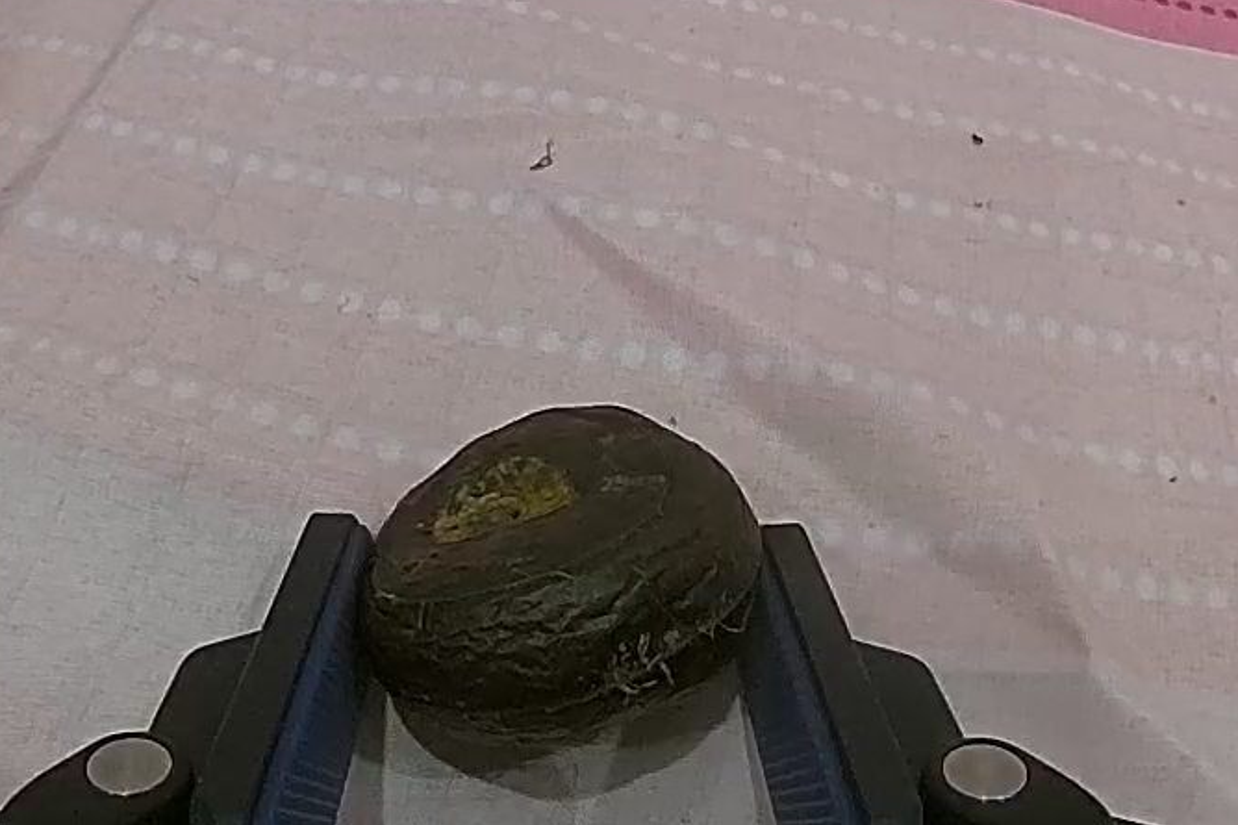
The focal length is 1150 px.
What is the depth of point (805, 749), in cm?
8.9
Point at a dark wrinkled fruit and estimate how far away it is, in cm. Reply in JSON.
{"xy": [560, 577], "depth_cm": 9.9}
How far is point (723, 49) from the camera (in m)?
0.190
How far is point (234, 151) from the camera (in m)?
0.170
